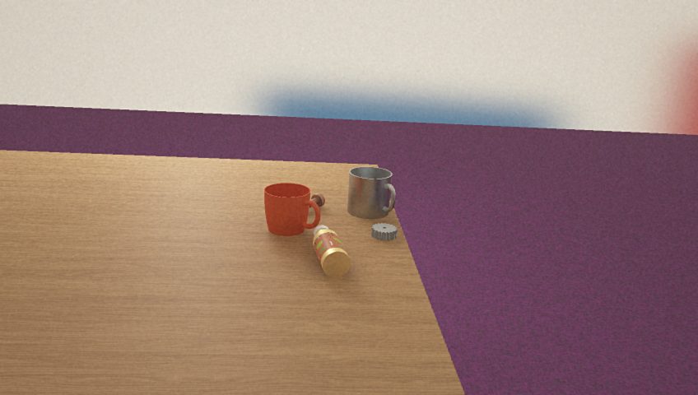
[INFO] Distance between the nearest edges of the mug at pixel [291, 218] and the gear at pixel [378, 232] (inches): 4.2
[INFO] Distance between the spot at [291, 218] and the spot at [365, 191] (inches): 7.4
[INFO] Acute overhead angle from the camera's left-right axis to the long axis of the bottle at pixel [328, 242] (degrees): 77
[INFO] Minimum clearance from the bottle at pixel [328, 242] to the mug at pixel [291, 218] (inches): 0.9
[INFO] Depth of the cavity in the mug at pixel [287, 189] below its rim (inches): 2.9
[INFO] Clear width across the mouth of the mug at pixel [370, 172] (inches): 3.5
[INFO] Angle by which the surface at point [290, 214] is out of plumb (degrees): 5
